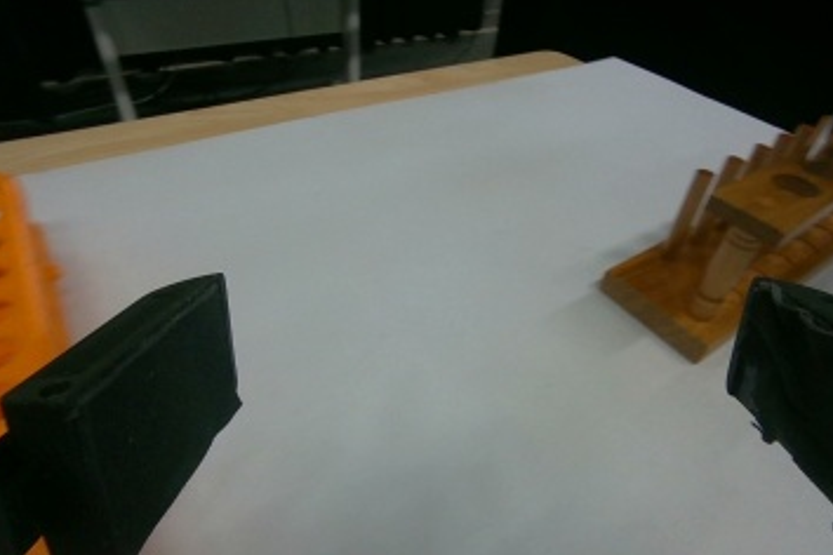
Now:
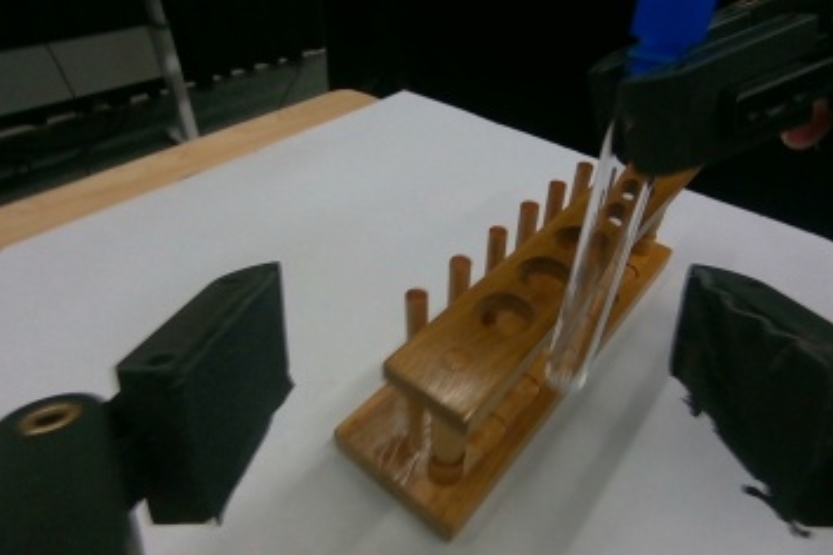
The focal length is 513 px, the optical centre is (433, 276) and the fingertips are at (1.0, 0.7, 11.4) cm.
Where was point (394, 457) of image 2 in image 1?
[655, 296]
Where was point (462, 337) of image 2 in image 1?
[767, 191]
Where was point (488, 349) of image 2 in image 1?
[790, 201]
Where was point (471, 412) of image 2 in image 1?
[788, 229]
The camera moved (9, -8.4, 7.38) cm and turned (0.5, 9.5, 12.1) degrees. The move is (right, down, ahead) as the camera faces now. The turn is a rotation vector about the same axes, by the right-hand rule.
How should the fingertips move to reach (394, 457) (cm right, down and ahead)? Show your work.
In image 1: (655, 296)
Lens distortion: small
Without the rotation = (655, 296) rotated by (-0.5, -9.5, -12.1) degrees = (560, 263)
Disparity in y = 263 - 457 = -194 px
Pixels from centre = 263 - 276 = -13 px
Depth = (focal length * move down - pixels from centre * move ahead) / disparity = (513 * (-8.4) - (-13) * 7.38) / (-194) = (-4309.2 - (-95.94)) / (-194) = -4213.26 / (-194) = 21.7 cm
Right of the camera = (x - centre x) * depth / focal length = (394 - 433) * 21.7 / 513 = -1.6 cm
Down from the camera = (y - centre y) * depth / focal length = (457 - 276) * 21.7 / 513 = 7.7 cm
From the fingertips = (right, down, depth) - fingertips = (-1.6, 7.7, 21.7) - (1.0, 0.7, 11.4) = (-2.6, 7.0, 10.3) cm
Would the fingertips close on that exact spot? no
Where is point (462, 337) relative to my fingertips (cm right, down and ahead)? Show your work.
In image 1: (767, 191)
Lens distortion: small
Without the rotation = (767, 191) rotated by (-0.5, -9.5, -12.1) degrees = (635, 149)
Disparity in y = 149 - 337 = -188 px
Pixels from centre = 149 - 276 = -127 px
Depth = (focal length * move down - pixels from centre * move ahead) / disparity = (513 * (-8.4) - (-127) * 7.38) / (-188) = (-4309.2 - (-937.26)) / (-188) = -3371.94 / (-188) = 17.9 cm
Right of the camera = (x - centre x) * depth / focal length = (462 - 433) * 17.9 / 513 = 1.0 cm
Down from the camera = (y - centre y) * depth / focal length = (337 - 276) * 17.9 / 513 = 2.1 cm
From the fingertips = (right, down, depth) - fingertips = (1.0, 2.1, 17.9) - (1.0, 0.7, 11.4) = (0.0, 1.4, 6.5) cm
Would the fingertips close on that exact spot? no
